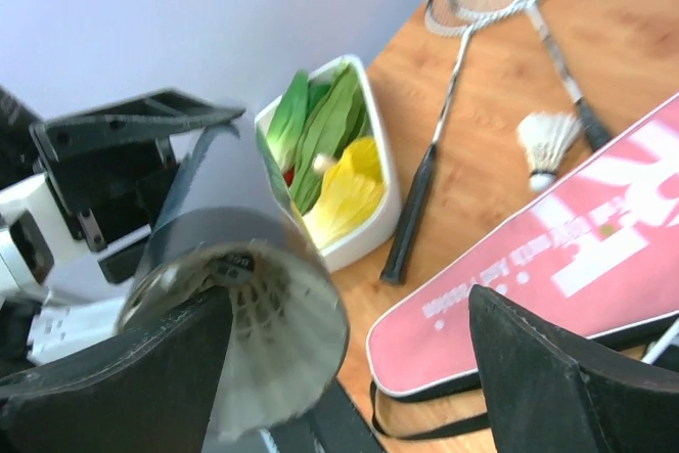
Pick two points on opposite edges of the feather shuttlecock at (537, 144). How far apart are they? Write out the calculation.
True size: about 5.6 cm
Opposite edges: (517, 134), (563, 158)
Apparent size = sqrt((563 - 517)^2 + (158 - 134)^2) = 52 px
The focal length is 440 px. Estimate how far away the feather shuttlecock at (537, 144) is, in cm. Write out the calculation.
Depth = focal length * true size / apparent size = 440 * 5.6 / 52 = 47.4 cm
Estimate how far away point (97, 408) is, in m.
0.07
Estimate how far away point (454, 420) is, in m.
0.45
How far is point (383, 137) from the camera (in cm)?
59.4
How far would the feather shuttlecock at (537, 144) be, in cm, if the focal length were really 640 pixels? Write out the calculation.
Depth = focal length * true size / apparent size = 640 * 5.6 / 52 = 68.9 cm
